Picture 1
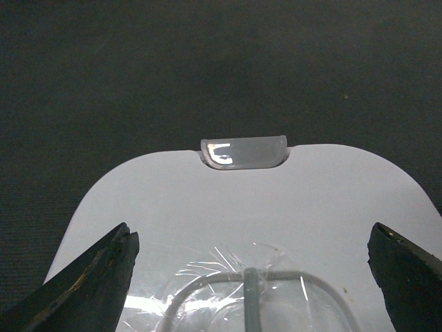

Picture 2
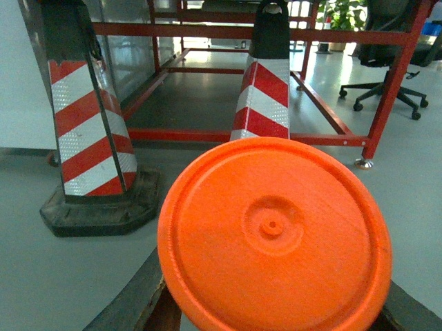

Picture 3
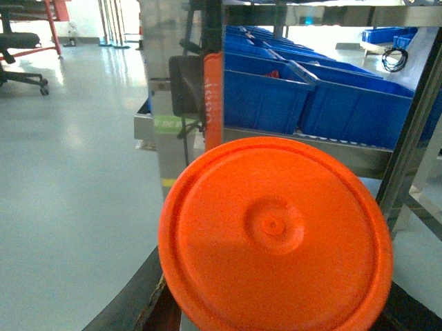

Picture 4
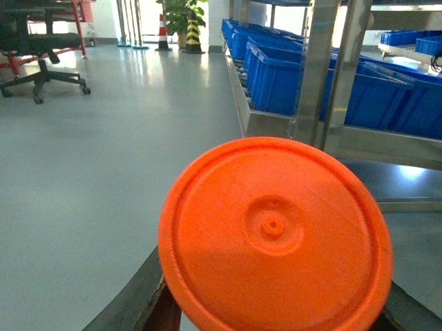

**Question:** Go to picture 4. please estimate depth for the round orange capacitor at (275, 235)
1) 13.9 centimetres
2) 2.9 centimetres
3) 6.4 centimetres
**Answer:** 3

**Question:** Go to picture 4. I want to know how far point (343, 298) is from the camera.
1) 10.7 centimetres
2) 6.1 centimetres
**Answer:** 2

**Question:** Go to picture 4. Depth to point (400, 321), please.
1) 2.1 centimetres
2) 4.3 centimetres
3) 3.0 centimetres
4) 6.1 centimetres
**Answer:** 4

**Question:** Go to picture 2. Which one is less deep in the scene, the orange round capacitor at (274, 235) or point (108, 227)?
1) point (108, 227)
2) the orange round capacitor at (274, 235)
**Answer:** 2

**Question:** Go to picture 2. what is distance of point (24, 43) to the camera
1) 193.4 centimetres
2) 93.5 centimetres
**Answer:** 2

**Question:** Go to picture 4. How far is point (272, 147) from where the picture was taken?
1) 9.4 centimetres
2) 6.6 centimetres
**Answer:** 2

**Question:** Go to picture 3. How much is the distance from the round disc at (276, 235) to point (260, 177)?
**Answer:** 1.4 centimetres

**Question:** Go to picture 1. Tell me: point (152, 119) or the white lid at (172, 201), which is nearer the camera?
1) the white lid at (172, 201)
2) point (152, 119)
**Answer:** 1

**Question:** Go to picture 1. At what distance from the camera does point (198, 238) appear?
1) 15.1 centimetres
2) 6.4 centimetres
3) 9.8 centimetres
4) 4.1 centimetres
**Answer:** 1

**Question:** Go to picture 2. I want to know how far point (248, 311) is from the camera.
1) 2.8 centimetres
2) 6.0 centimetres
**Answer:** 2

